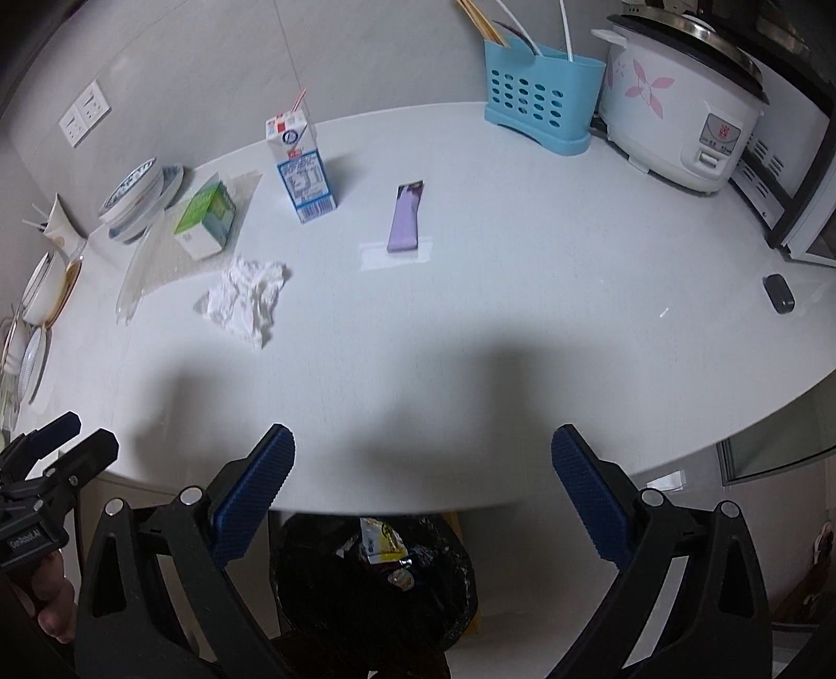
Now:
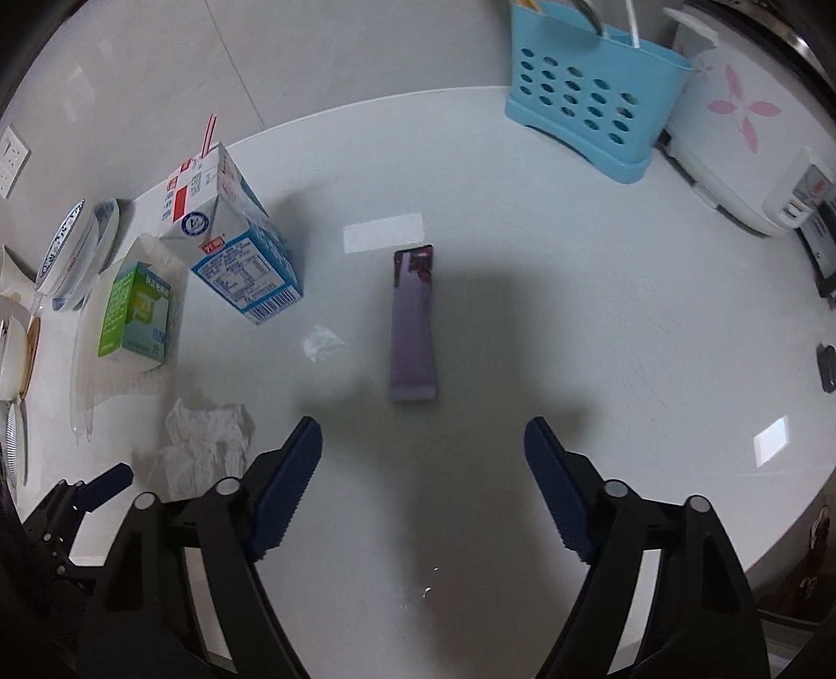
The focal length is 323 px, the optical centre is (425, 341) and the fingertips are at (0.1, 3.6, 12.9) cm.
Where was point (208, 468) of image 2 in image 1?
[248, 295]
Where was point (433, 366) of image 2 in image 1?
[416, 231]
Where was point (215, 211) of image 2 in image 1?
[303, 132]
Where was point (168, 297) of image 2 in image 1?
[233, 213]
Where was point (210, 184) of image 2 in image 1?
[301, 120]
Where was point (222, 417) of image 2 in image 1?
[267, 267]
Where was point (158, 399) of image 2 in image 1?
[210, 275]
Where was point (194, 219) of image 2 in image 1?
[290, 134]
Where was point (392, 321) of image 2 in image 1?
[393, 215]
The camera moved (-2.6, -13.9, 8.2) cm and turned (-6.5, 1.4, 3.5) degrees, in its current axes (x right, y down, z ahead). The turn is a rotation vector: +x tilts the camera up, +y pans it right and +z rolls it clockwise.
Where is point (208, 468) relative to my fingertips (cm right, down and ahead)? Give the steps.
In image 1: (248, 295)
Lens distortion: too large to triangulate
Depth ~ 15.9 cm
Right of the camera ~ -13.8 cm
Down from the camera ~ 8.1 cm
Offset = (right, down, depth) - fingertips = (-13.8, 8.1, 15.9) - (0.1, 3.6, 12.9) = (-13.9, 4.5, 3.0) cm
Would closing now pinch that exact spot? no
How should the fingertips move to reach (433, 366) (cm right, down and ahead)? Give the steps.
In image 1: (416, 231)
Lens distortion: small
Without the rotation = (416, 231) rotated by (6.5, -1.4, -3.5) degrees = (399, 189)
Parallax in y = 189 - 366 = -177 px
Pixels from centre = 189 - 341 = -152 px
Depth = (focal length * move down - pixels from centre * move ahead) / parallax = (323 * (-13.9) - (-152) * 8.2) / (-177) = (-4489.7 - (-1246.4)) / (-177) = -3243.3 / (-177) = 18.3 cm
Right of the camera = (x - centre x) * depth / focal length = (433 - 425) * 18.3 / 323 = 0.5 cm
Down from the camera = (y - centre y) * depth / focal length = (366 - 341) * 18.3 / 323 = 1.4 cm
Offset = (right, down, depth) - fingertips = (0.5, 1.4, 18.3) - (0.1, 3.6, 12.9) = (0.4, -2.2, 5.4) cm
Would closing now pinch that exact spot? no
